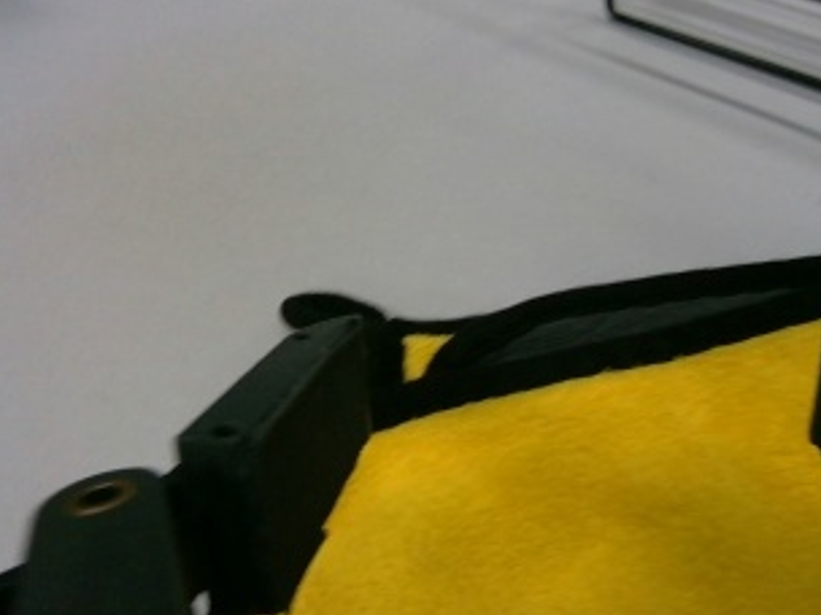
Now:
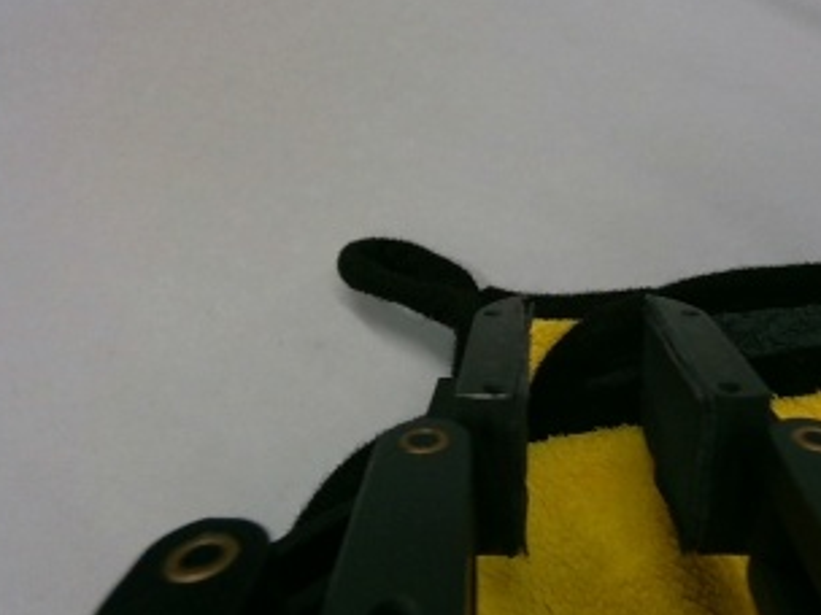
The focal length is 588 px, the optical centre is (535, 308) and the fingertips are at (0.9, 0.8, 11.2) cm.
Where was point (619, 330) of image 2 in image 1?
[485, 336]
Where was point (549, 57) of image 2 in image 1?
[454, 145]
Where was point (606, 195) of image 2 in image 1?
[495, 243]
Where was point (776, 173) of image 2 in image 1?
[626, 217]
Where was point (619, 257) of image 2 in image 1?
[504, 288]
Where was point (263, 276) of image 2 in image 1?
[223, 328]
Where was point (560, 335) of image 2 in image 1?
[440, 345]
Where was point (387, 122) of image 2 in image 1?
[324, 204]
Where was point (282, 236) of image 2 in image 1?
[238, 296]
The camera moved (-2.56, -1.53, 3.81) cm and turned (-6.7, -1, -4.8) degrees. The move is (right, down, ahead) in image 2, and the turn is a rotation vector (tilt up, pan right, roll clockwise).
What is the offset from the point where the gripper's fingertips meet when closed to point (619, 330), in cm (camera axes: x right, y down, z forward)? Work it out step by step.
In image 1: (485, 336)
Lens distortion: small
Without the rotation = (485, 336) rotated by (6.7, 1, 4.8) degrees = (496, 263)
Disparity in x = 496 - 619 = -123 px
Pixels from centre = 496 - 535 = -39 px
Depth = (focal length * move right - pixels from centre * move ahead) / disparity = (588 * (-2.56) - (-39) * 3.81) / (-123) = (-1505.28 - (-148.59)) / (-123) = -1356.69 / (-123) = 11.0 cm
Right of the camera = (x - centre x) * depth / focal length = (619 - 535) * 11.0 / 588 = 1.6 cm
Down from the camera = (y - centre y) * depth / focal length = (330 - 308) * 11.0 / 588 = 0.4 cm
From the fingertips = (right, down, depth) - fingertips = (1.6, 0.4, 11.0) - (0.9, 0.8, 11.2) = (0.7, -0.4, -0.2) cm
If I closed now, would that point be between the fingertips? yes
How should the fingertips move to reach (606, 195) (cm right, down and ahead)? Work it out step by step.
In image 1: (495, 243)
Lens distortion: small
Without the rotation = (495, 243) rotated by (6.7, 1, 4.8) degrees = (513, 170)
Disparity in x = 513 - 606 = -93 px
Pixels from centre = 513 - 535 = -22 px
Depth = (focal length * move right - pixels from centre * move ahead) / disparity = (588 * (-2.56) - (-22) * 3.81) / (-93) = (-1505.28 - (-83.82)) / (-93) = -1421.46 / (-93) = 15.3 cm
Right of the camera = (x - centre x) * depth / focal length = (606 - 535) * 15.3 / 588 = 1.8 cm
Down from the camera = (y - centre y) * depth / focal length = (195 - 308) * 15.3 / 588 = -2.9 cm
From the fingertips = (right, down, depth) - fingertips = (1.8, -2.9, 15.3) - (0.9, 0.8, 11.2) = (0.9, -3.7, 4.1) cm
If I closed now, would that point be between the fingertips? no
